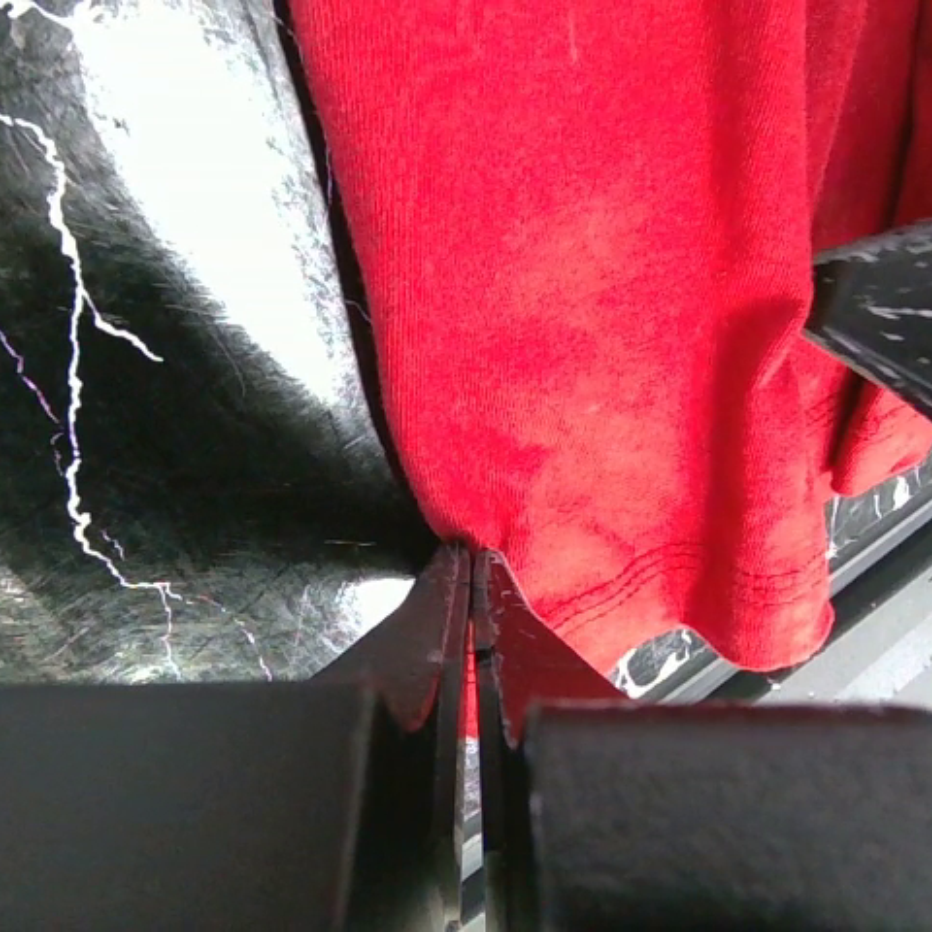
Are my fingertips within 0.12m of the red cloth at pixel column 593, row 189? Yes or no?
yes

